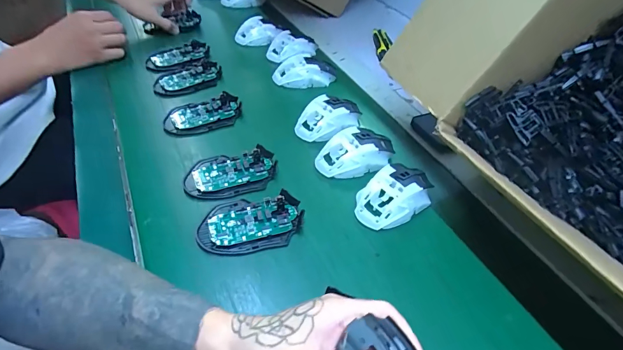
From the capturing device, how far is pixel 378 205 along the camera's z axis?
1.401ft

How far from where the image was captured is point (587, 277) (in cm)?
36.9

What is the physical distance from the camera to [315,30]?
938mm

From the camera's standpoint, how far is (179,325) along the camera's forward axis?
24.2 cm

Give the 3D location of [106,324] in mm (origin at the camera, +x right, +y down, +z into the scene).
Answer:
(-147, 107, 253)

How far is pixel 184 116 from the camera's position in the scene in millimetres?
532

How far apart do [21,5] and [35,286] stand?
1.01m

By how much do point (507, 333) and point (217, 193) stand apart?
0.34 m

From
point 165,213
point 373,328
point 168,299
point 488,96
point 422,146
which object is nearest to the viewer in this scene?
point 373,328

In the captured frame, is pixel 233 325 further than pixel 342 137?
No

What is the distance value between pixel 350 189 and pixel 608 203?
267 millimetres

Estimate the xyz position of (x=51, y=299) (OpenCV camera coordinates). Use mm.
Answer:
(-191, 92, 261)

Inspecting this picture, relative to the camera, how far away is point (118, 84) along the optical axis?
0.61 meters

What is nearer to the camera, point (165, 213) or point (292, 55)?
point (165, 213)

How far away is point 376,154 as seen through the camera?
477 millimetres

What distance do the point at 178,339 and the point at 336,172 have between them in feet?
0.94

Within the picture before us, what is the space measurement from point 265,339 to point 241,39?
0.66 m

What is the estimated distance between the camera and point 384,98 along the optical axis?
2.027 ft

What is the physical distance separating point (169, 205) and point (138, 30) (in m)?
0.50

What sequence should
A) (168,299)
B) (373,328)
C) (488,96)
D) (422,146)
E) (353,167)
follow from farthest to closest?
(422,146), (353,167), (488,96), (168,299), (373,328)

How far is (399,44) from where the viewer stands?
50.3 cm

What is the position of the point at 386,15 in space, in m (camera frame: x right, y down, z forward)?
(0.206, -0.435, 0.963)

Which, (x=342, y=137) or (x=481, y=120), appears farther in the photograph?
(x=342, y=137)
